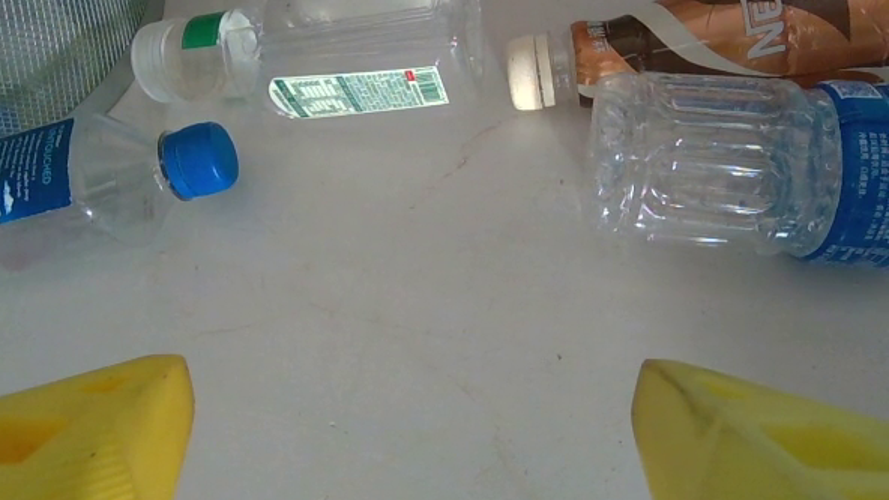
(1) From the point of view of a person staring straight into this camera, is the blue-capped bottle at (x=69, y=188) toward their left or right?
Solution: Right
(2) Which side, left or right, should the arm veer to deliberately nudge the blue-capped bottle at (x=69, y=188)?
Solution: Left
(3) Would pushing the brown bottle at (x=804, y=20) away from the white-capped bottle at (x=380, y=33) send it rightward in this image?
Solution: Yes
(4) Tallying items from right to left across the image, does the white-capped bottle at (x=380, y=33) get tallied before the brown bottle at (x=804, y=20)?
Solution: No
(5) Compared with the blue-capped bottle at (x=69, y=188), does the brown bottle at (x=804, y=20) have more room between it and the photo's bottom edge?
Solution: Yes
